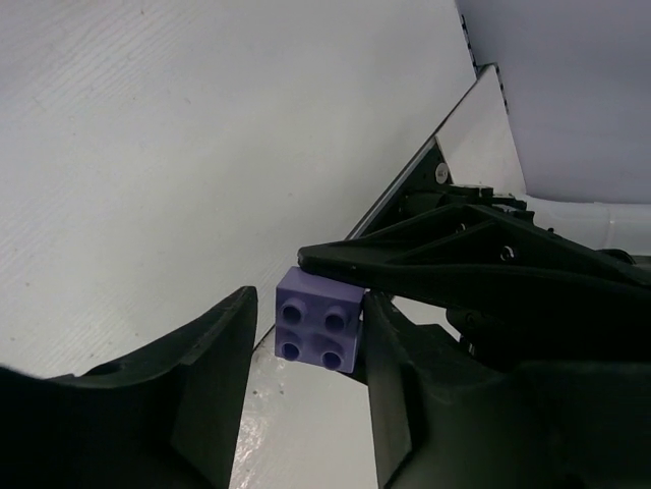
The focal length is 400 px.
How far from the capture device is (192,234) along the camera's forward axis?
1.138 feet

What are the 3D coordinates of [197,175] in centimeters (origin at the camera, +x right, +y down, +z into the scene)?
(-10.6, -6.4, 34.1)

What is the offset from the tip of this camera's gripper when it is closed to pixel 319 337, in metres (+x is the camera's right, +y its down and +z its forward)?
(0.005, 0.016, 0.000)

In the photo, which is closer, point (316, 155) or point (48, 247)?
point (48, 247)

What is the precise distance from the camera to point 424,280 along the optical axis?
0.14 m

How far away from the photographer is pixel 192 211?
0.34m

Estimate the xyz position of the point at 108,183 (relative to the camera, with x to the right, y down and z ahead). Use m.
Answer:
(-0.160, -0.050, 0.297)

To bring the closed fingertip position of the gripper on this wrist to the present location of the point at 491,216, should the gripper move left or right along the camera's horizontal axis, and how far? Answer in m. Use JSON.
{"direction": "right", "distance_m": 0.075}

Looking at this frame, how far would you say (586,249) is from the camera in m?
0.14

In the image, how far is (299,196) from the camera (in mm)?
416

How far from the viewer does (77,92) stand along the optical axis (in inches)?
10.80

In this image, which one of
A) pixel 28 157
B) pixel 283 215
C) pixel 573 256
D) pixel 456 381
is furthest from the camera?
pixel 283 215

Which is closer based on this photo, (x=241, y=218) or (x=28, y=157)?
(x=28, y=157)

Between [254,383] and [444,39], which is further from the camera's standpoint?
[444,39]

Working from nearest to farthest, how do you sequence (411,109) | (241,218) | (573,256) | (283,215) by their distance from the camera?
1. (573,256)
2. (241,218)
3. (283,215)
4. (411,109)

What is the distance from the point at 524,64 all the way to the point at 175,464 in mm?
688

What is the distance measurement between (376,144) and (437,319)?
0.979ft

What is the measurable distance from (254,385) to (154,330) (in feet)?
0.43

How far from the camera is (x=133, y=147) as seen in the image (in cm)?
30.4

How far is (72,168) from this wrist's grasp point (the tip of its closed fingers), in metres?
0.23

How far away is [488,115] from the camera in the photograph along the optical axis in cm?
62.8

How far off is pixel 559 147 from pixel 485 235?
0.62m

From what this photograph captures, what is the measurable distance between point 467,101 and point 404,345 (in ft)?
1.92

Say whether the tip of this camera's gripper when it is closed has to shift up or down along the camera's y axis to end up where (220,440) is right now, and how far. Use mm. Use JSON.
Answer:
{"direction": "down", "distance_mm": 32}

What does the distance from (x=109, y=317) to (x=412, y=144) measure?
40.4 centimetres

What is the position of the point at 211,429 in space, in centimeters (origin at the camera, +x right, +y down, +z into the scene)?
(-2.6, 4.2, 9.3)

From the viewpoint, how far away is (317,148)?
16.55 inches
